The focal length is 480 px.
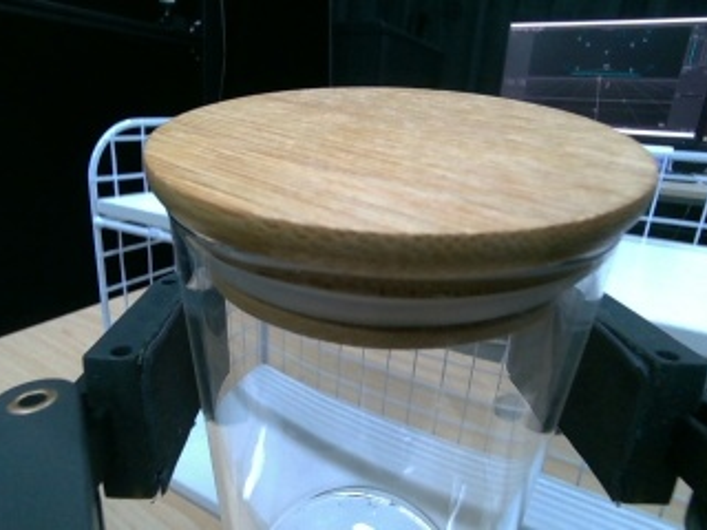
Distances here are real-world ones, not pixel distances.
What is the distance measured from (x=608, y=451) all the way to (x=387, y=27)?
1660mm

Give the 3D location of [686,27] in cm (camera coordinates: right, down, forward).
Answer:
(100.2, -71.8, 150.3)

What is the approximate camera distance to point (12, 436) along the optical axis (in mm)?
54

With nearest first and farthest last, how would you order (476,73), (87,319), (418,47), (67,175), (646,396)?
(646,396) < (87,319) < (67,175) < (418,47) < (476,73)

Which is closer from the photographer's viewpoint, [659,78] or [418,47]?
[659,78]

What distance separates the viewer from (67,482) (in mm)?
48

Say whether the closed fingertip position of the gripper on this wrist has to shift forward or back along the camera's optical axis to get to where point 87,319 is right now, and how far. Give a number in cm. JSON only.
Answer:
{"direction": "forward", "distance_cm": 46.9}

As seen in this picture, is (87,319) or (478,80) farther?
(478,80)

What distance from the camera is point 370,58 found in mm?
1561

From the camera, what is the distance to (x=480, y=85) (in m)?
2.050

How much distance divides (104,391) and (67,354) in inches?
20.46

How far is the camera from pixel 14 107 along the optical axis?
100.8 cm

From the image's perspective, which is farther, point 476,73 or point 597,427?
point 476,73

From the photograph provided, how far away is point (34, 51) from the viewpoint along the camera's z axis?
40.08 inches

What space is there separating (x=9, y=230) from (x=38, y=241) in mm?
75

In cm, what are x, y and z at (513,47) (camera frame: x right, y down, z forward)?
(55.9, -76.3, 171.0)

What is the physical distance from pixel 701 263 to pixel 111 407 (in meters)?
0.319

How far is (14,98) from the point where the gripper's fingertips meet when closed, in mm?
1222

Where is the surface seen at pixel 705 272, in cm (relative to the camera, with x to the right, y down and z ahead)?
(19.0, 0.4, 26.9)

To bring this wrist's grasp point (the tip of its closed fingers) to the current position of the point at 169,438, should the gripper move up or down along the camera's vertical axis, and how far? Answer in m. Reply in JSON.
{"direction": "down", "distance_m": 0.019}

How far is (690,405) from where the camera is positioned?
0.231 feet

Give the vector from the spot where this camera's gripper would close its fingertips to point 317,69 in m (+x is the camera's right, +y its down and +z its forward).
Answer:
(-0.116, -0.614, 1.365)

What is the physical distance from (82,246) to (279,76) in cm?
77.3

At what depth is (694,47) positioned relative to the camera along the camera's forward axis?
59.12 inches

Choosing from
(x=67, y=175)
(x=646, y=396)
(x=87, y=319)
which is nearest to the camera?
(x=646, y=396)

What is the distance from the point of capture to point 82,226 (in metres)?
1.218

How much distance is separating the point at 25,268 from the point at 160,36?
708 millimetres
